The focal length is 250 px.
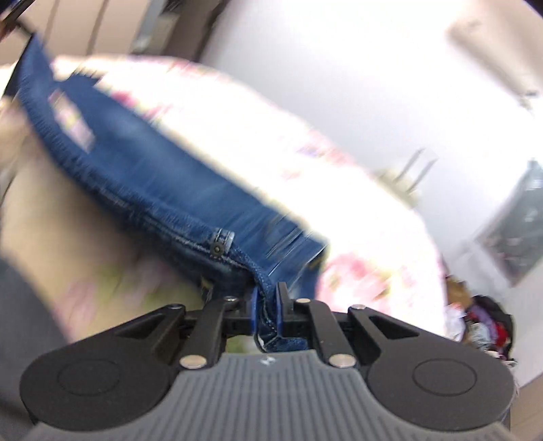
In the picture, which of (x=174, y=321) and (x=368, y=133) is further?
(x=368, y=133)

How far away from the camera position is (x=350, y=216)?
681mm

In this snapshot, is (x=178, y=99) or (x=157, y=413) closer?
(x=157, y=413)

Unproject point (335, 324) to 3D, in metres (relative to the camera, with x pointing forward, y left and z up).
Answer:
(0.078, -0.022, -0.032)

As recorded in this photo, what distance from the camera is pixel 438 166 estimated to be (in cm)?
170.2

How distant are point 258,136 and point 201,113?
208mm

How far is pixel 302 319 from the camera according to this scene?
0.091 m

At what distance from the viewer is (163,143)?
20.97 inches

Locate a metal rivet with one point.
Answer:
[217,249]

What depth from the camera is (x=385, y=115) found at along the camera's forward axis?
69.84 inches

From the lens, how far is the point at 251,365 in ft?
0.182

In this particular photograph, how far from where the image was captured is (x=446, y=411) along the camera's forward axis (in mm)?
32

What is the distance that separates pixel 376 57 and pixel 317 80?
1.904ft

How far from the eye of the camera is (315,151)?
37.89 inches

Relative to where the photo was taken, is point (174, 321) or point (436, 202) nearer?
point (174, 321)

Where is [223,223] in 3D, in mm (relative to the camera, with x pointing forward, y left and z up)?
(413, 75, 8)

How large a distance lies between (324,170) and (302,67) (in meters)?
1.650

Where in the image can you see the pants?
(163,176)

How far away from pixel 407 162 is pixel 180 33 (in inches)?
107.49
